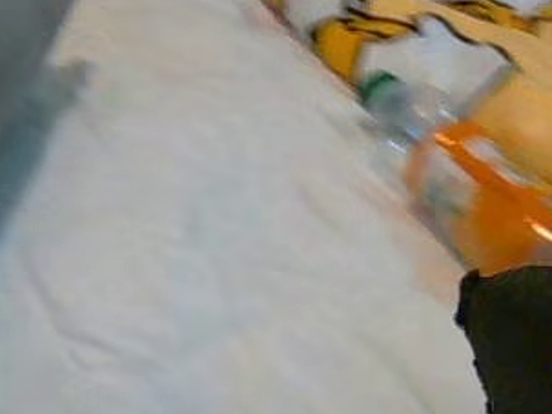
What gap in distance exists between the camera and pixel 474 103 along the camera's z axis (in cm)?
44.5

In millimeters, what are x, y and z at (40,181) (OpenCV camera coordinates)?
(-140, -15, 428)

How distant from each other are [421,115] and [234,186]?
0.393 feet

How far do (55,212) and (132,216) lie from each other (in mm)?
43

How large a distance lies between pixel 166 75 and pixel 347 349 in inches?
10.80

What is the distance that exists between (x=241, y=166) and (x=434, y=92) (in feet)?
0.406

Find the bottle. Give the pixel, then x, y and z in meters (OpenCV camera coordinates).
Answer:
(474,190), at (0.095, -0.007, 0.381)

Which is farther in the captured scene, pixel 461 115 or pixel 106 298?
pixel 461 115

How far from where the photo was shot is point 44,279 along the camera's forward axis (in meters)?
0.366

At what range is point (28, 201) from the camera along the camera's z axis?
411 millimetres

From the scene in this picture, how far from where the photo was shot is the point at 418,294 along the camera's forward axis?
1.241 ft

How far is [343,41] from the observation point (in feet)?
1.798

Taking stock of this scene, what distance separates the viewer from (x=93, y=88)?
0.522m

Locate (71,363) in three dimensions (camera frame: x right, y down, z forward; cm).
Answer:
(-9.5, 7.3, 33.3)

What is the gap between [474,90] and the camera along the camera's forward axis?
17.92 inches

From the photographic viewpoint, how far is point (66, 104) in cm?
50.1

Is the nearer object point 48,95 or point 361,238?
point 361,238

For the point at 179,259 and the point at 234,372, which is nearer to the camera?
the point at 234,372
